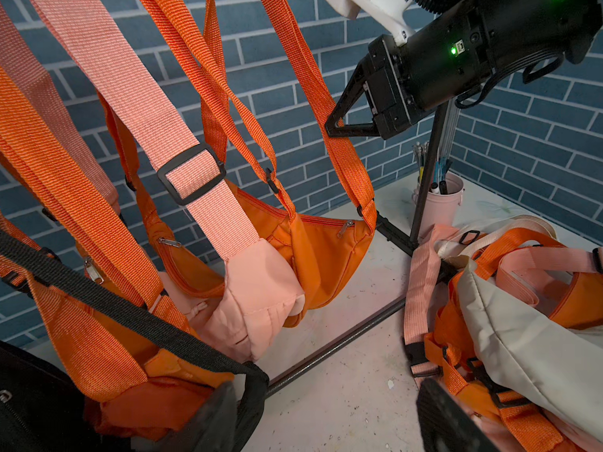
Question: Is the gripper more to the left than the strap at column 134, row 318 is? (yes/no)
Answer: No

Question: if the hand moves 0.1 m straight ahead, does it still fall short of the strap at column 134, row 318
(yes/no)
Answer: No

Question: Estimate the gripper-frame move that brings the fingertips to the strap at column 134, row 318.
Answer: Left by 0.139 m, down by 0.050 m, forward by 0.082 m

